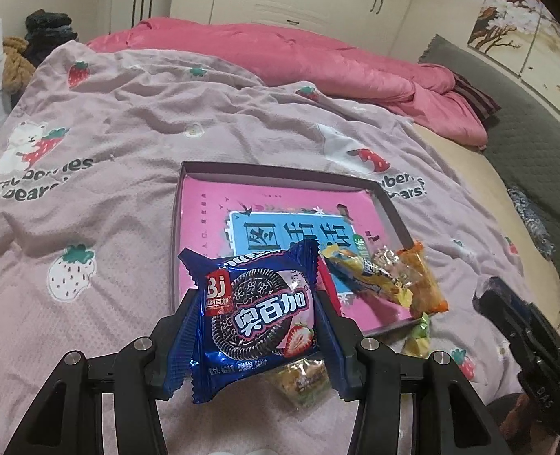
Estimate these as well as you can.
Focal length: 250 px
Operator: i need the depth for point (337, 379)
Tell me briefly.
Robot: 7.3 cm or so.
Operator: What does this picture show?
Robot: A black gripper holds a dark blue snack packet above an open box on a bed, with other packets in and around the box.
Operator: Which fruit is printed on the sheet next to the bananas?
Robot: There are no bananas visible on the sheet; the printed fruit is strawberries.
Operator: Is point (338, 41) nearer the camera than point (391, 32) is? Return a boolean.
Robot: True
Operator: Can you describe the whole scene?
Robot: A bed is covered with a greyish sheet printed with strawberries and lettering, and a pink blanket lies along its far side. An open box with a dark rim and a pink interior sits on the sheet, with several colourful packets in and around it. A black gripper holds a shiny dark blue packet in the foreground, and part of another black device shows at the right edge.
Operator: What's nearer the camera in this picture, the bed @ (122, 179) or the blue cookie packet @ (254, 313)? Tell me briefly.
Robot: The blue cookie packet, I think.
